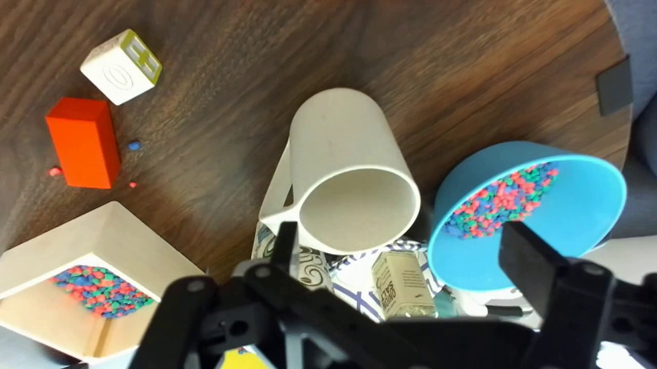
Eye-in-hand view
Prompt: Please tell me whether the mug at x=342, y=135 or the wooden box at x=128, y=240 is farther from the camera.
Response: The wooden box.

Prompt: In this picture, how far from the camera is point x=466, y=122? Report lengths in cm.
Response: Approximately 33.2cm.

Prompt: Between point x=171, y=207 and point x=451, y=26, which is nearer the lens?
Response: Point x=451, y=26.

Prompt: Seen from the camera, which is farther off, point x=131, y=222 or point x=422, y=341?
Response: Point x=131, y=222.

Prompt: Give me the depth of point x=297, y=164. Report lengths in cm.
Response: Approximately 25.1cm.

